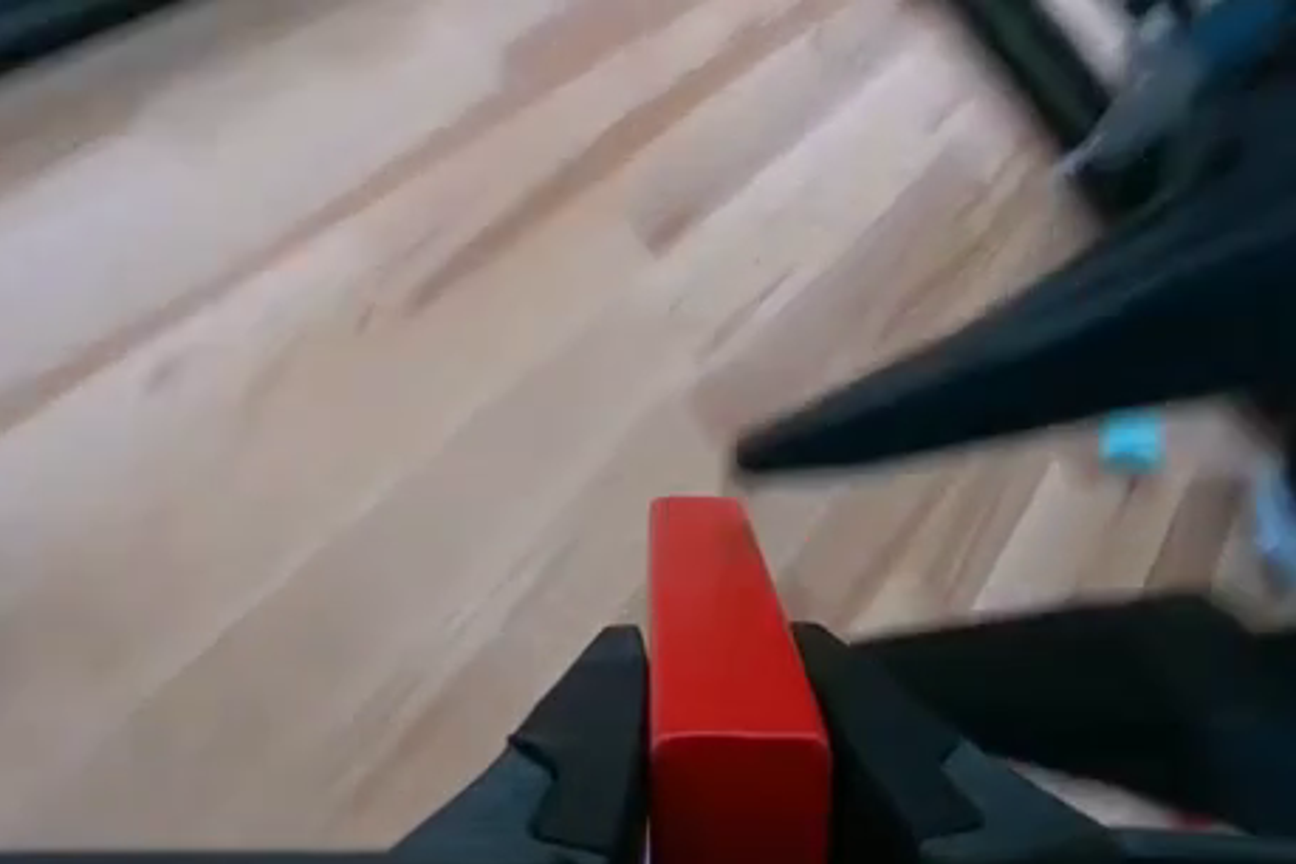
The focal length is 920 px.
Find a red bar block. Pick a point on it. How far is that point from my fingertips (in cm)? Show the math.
Where the fingertips would meet: pixel (714, 676), depth ~ 11.0 cm
Red bar block: pixel (741, 746), depth ~ 7.4 cm
Forward = object depth - fingertip depth = 7.4 - 11.0 = -3.6 cm
Right of the fingertips ~ -0.1 cm
Down from the fingertips ~ 0.0 cm
Distance = sqrt(forward**2 + right**2 + down**2) = sqrt((-3.6)**2 + (-0.1)**2 + 0.0**2) = 3.6 cm
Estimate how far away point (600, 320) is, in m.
0.386
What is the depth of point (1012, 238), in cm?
54.5
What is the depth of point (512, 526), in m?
0.340
